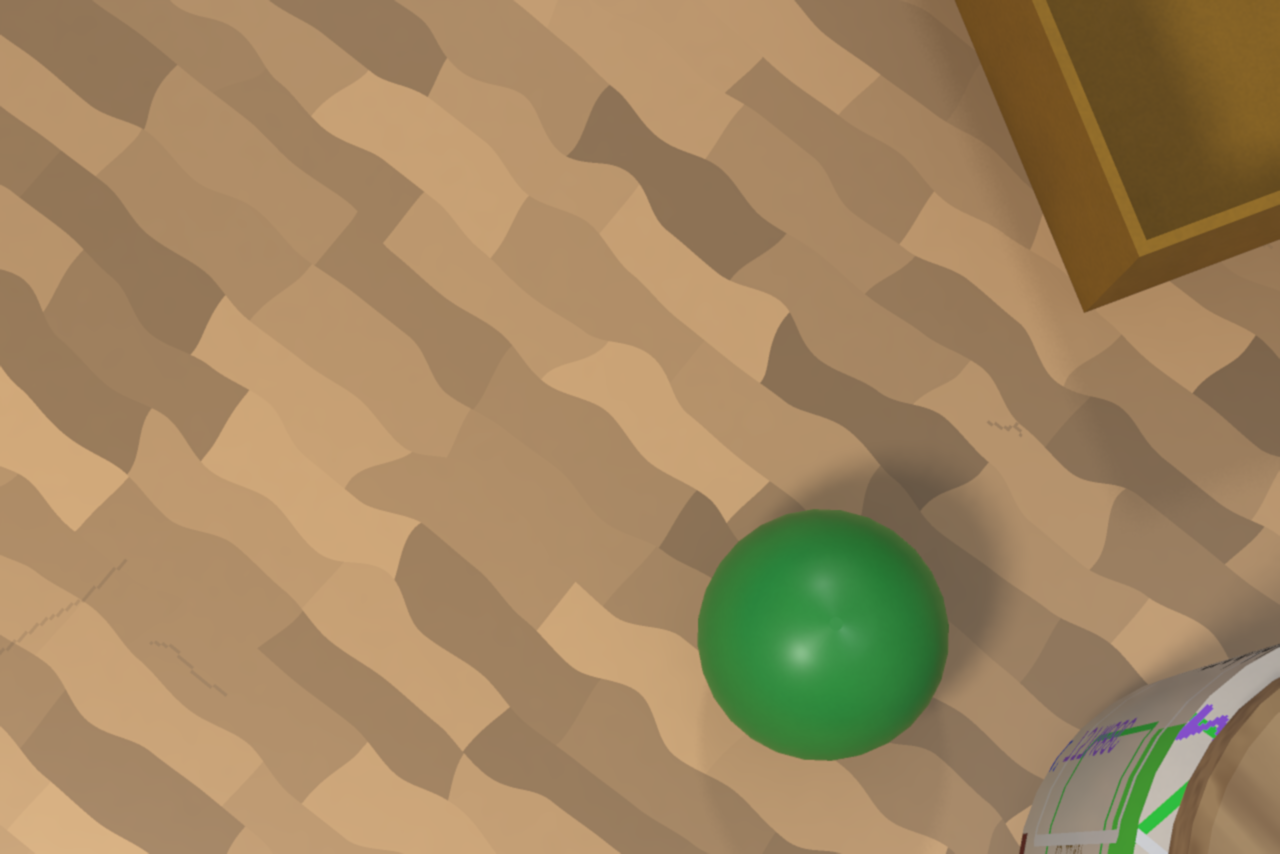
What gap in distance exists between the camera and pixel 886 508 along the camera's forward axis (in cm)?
46.3

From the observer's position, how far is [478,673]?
45.6 cm

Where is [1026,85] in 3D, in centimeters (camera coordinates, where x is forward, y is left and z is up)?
(45.3, -6.3, 5.6)

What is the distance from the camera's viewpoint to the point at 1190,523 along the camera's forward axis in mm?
464

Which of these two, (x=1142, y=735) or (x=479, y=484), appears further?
(x=479, y=484)

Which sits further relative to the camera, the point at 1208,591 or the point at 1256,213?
the point at 1208,591

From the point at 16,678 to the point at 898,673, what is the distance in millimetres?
145

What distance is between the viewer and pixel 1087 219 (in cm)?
44.6

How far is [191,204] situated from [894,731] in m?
0.15

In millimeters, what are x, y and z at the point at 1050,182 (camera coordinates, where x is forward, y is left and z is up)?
(460, -68, 41)

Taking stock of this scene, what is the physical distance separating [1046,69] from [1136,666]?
0.10m

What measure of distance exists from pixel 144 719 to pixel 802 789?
0.356 ft

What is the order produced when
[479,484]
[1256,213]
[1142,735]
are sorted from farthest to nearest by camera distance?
[479,484] > [1256,213] > [1142,735]

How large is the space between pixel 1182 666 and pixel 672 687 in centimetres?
8.5

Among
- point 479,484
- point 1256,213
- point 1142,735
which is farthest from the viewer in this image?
point 479,484

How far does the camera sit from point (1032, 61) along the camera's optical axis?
1.457ft

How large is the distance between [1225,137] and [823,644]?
0.399 ft

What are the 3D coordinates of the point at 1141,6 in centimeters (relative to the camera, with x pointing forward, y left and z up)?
(47.5, -8.6, 7.2)

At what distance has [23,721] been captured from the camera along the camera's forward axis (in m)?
0.45

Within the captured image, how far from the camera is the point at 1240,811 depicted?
343mm

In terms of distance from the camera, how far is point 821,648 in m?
0.42

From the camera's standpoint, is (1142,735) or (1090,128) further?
(1090,128)

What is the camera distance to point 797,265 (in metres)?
0.47
